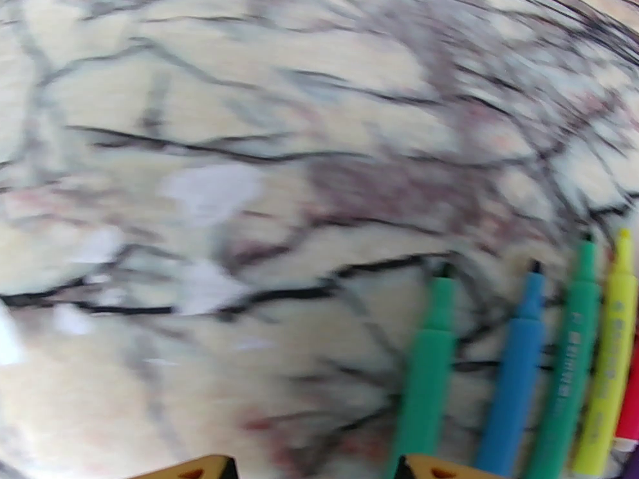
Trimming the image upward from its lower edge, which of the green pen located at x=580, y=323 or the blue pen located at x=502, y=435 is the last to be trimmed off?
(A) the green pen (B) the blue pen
(A)
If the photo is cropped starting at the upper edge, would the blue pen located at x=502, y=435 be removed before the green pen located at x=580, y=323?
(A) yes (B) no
(B)
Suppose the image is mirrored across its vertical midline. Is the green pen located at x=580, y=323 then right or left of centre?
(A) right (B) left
(B)
